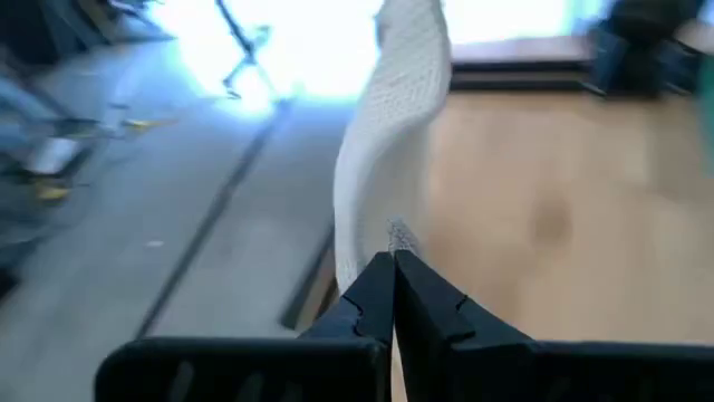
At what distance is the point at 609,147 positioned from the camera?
0.55 m

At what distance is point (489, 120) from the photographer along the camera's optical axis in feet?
2.14

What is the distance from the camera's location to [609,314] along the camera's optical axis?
0.42m

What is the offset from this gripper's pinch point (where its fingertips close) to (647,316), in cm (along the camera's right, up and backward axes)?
(31.5, -10.7, -29.5)

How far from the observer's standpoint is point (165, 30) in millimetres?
3883

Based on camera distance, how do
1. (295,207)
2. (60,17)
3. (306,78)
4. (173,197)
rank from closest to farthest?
1. (295,207)
2. (173,197)
3. (306,78)
4. (60,17)

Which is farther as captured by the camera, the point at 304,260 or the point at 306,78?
the point at 306,78

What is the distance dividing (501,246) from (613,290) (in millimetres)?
138

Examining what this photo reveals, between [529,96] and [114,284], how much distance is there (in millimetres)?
2207

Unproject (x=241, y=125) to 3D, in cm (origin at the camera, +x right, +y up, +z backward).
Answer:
(-83.9, 56.1, -255.2)

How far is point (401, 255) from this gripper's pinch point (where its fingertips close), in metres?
0.01

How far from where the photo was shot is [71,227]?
2388mm

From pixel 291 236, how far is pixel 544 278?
1.48m

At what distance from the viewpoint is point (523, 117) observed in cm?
63.1

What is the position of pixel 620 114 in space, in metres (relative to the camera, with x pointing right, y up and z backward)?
(0.420, 0.146, -0.576)

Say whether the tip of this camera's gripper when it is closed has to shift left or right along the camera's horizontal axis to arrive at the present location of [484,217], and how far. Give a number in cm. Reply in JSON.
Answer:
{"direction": "right", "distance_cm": 17.6}

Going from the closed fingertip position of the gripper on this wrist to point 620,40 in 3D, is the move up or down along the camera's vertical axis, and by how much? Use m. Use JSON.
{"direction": "up", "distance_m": 0.274}

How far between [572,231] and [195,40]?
13.295 ft

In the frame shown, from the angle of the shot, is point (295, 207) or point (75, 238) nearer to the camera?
point (295, 207)

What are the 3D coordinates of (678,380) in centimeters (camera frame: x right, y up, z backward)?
(3.1, -1.7, -3.5)

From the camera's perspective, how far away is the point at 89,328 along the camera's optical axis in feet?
5.98

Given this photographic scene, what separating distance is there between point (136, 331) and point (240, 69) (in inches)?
85.62

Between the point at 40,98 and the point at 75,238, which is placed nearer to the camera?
the point at 75,238

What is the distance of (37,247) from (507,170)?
2982 mm

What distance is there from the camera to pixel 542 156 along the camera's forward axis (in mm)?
573

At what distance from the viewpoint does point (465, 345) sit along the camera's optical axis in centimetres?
5.5

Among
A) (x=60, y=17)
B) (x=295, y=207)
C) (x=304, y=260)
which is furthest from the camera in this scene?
(x=60, y=17)
